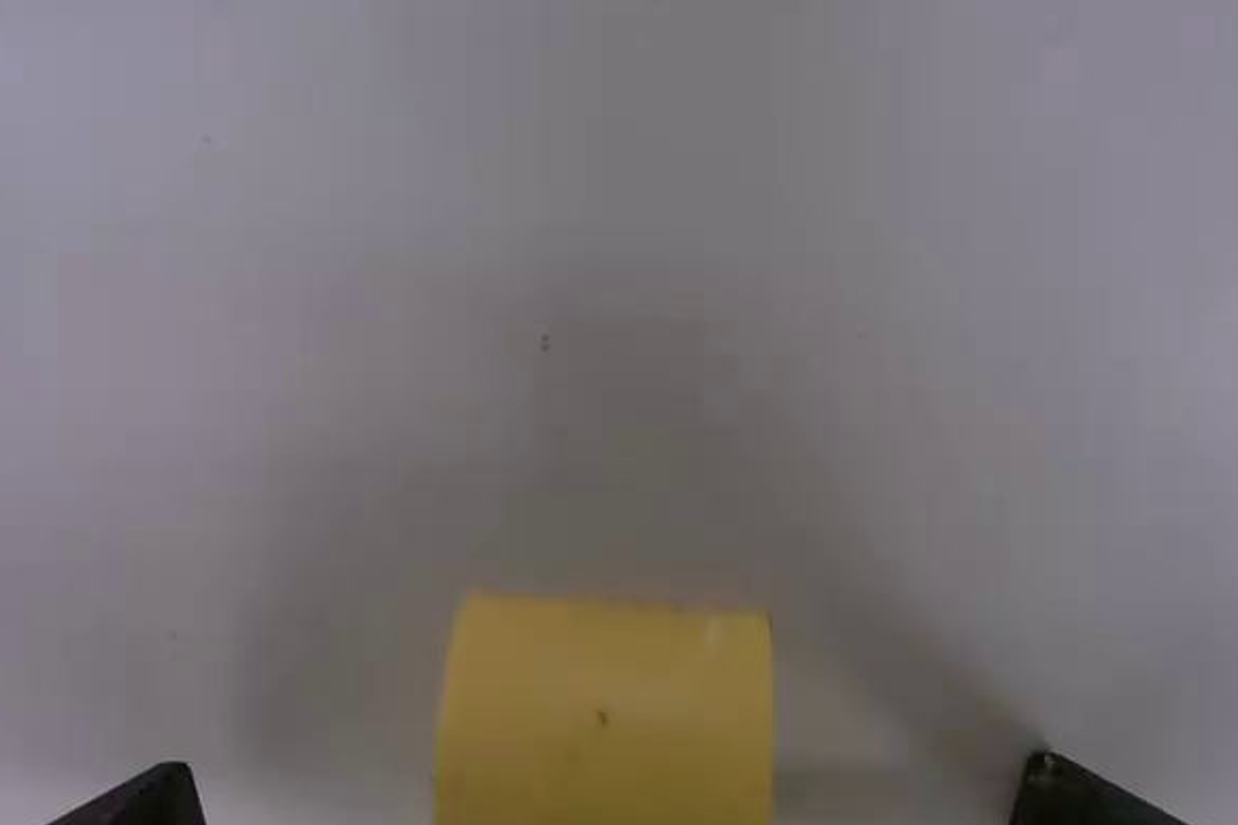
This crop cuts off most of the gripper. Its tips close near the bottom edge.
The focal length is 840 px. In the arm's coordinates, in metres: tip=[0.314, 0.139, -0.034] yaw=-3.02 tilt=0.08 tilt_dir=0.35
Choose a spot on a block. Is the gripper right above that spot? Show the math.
Block: at (603, 770)
Spot straight below the gripper: (610, 806)
Gap right in the image ≈ 0.001 m
Gap up in the image ≈ 0.017 m
Image right, in the arm's axes = (cos(yaw), sin(yaw)) = (cos(-3.02), sin(-3.02)) = (-0.993, -0.121)
Image up, in the arm's axes = (-sin(yaw), cos(yaw)) = (0.121, -0.993)
Move = gap right × image right + gap up × image up = 0.001 × (-0.993, -0.121) + 0.017 × (0.121, -0.993) = (0.001, -0.017) m
New position = tip + move = (0.314, 0.139) + (0.001, -0.017) = (0.315, 0.122) m
Length of the move = √(0.001² + (-0.017)²) = 0.017 m
Lined up (within 0.02 m)? 0.017 < 0.02, so yes
